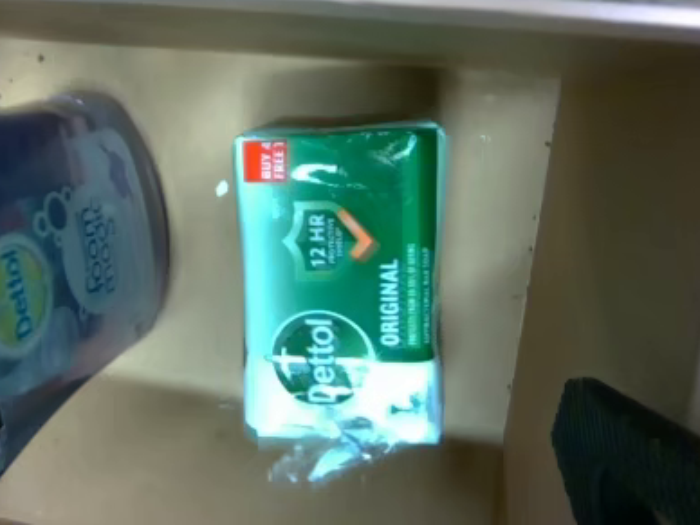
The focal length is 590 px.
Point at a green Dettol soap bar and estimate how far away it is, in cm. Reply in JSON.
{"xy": [340, 276], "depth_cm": 15.2}
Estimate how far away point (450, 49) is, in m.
0.124
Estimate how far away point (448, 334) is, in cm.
18.1
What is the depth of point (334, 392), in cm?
15.8
